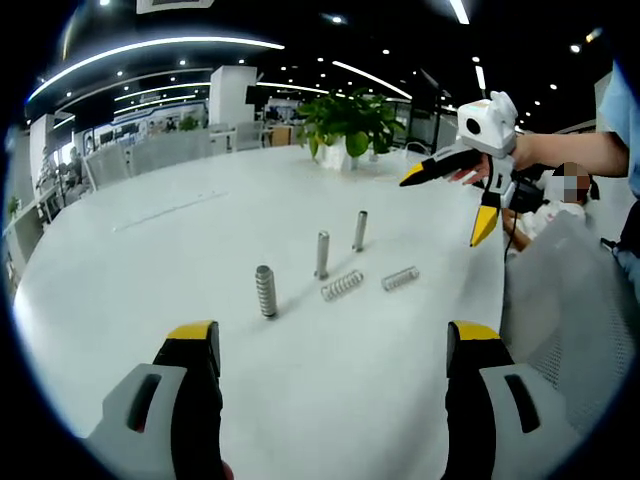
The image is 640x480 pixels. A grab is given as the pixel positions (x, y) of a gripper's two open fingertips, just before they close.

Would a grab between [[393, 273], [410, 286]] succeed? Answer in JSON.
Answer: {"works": true}

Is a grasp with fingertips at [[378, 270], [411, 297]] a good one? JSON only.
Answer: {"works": true}

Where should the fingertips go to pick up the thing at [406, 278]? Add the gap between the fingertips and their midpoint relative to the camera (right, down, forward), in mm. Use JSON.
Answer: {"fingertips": [[392, 272], [409, 289]], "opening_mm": 34, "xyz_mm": [88, 58, 244]}

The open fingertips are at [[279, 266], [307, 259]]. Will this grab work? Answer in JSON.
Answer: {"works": false, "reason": "misses"}

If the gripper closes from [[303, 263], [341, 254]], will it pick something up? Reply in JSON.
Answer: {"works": true}

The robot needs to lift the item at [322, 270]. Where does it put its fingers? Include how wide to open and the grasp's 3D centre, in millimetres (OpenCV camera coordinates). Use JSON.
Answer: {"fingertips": [[309, 260], [333, 253]], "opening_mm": 31, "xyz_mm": [-8, 27, 233]}

